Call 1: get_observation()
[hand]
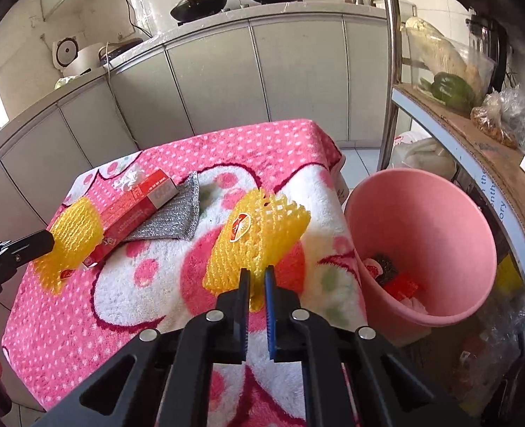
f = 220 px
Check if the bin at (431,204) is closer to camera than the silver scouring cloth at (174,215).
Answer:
No.
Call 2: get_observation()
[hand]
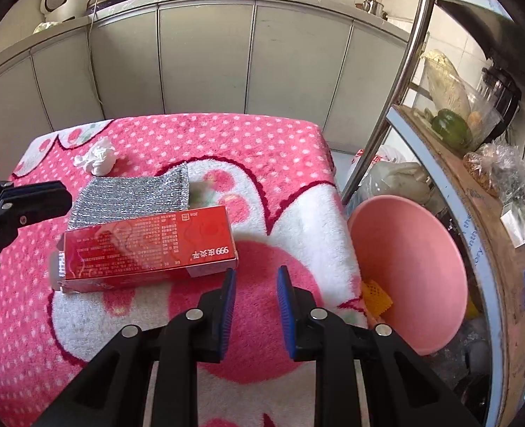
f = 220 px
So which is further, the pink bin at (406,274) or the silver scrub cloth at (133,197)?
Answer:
The pink bin.
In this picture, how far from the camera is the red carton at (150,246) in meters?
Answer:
0.13 m.
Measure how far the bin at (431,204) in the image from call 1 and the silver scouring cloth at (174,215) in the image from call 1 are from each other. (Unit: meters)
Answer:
0.37 m.
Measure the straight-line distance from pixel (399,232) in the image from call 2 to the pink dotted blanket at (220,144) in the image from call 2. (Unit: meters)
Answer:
0.31 m.
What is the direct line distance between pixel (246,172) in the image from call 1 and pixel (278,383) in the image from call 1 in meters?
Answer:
0.22 m.
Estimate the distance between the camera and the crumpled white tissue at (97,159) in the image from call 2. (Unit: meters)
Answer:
0.18 m.
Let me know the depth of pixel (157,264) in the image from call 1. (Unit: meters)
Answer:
0.19 m.
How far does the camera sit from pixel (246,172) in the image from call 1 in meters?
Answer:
0.26 m.
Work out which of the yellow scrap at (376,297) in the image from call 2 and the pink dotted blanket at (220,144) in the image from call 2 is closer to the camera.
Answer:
The pink dotted blanket.
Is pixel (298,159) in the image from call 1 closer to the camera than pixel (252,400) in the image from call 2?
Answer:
No.
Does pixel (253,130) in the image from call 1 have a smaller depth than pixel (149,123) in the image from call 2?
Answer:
No.
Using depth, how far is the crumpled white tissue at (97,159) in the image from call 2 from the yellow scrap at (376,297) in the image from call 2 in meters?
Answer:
0.48 m.
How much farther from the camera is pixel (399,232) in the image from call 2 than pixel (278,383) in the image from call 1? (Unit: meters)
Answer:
0.21 m.
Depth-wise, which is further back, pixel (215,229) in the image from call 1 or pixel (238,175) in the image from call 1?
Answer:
Pixel (238,175) in the image from call 1.
